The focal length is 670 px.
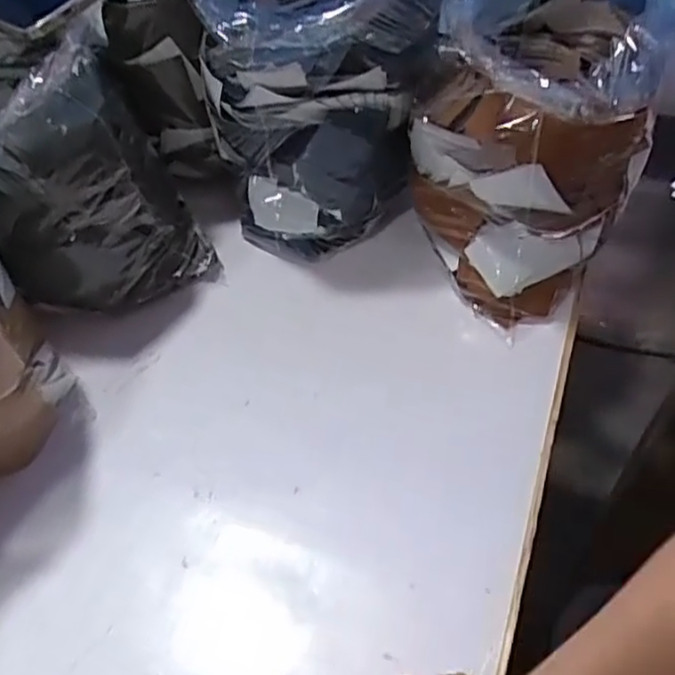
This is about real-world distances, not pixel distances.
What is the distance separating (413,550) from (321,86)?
1.103 ft

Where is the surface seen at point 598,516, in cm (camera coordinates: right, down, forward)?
(42.9, 29.2, 113.6)

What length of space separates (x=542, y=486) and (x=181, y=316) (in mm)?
334

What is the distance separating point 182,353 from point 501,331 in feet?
0.874

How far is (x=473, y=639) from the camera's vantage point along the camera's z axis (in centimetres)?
41.5

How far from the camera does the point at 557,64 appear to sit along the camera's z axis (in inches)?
20.07

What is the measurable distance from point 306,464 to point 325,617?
0.108 meters

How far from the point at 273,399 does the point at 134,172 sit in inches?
8.58

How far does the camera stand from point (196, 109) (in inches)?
24.35

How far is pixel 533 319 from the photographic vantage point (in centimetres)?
56.5

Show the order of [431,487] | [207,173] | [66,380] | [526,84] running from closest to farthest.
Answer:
[526,84], [431,487], [66,380], [207,173]

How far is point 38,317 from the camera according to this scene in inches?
23.12

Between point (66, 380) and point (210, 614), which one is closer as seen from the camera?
point (210, 614)

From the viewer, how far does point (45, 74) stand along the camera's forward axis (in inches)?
18.68

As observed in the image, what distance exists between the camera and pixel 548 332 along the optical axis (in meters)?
0.562

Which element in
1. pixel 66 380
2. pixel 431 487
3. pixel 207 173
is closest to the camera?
pixel 431 487

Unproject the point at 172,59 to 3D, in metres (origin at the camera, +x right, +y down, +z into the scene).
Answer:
(-0.146, -0.246, 0.580)

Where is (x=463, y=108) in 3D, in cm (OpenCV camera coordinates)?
(9.2, -16.6, 48.3)

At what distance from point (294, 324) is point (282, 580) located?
0.218 meters

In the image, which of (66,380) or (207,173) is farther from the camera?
(207,173)

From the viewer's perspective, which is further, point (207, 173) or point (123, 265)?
point (207, 173)

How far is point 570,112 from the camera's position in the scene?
43.1 centimetres

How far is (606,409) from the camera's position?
1.328m
